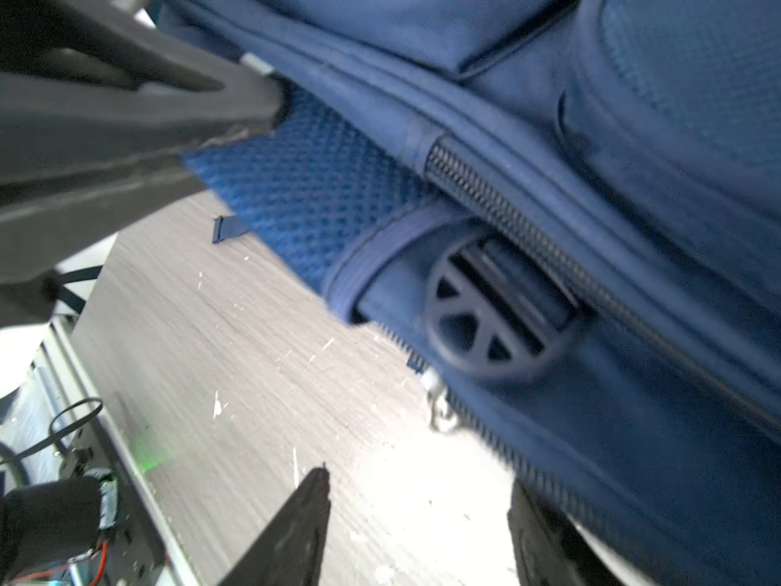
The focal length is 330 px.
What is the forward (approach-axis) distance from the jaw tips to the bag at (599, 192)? around 0.7 centimetres
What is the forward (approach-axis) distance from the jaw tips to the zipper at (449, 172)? around 1.7 centimetres
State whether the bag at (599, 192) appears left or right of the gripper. right
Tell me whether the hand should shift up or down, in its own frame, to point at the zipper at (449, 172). up
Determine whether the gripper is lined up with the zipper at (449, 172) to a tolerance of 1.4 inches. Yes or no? no
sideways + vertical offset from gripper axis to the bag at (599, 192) right by 3.7 centimetres / up by 7.5 centimetres
